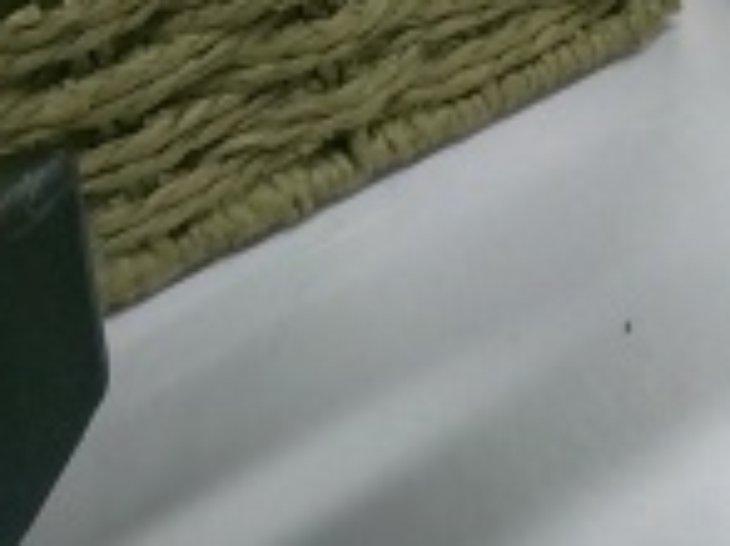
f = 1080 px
How much farther point 608,57 is than point 67,131 from the camera: 40 mm.
How much farther point 310,478 is than point 12,12 from the camera: 21 mm.
The Euclidean distance from point 444,429 to point 608,57 measures 69 mm.
The distance of point 310,478 from point 67,131 is about 50 mm.
From the lens, point 315,22 is about 133 mm away.
The distance from the camera to point 444,429 is 137 mm.
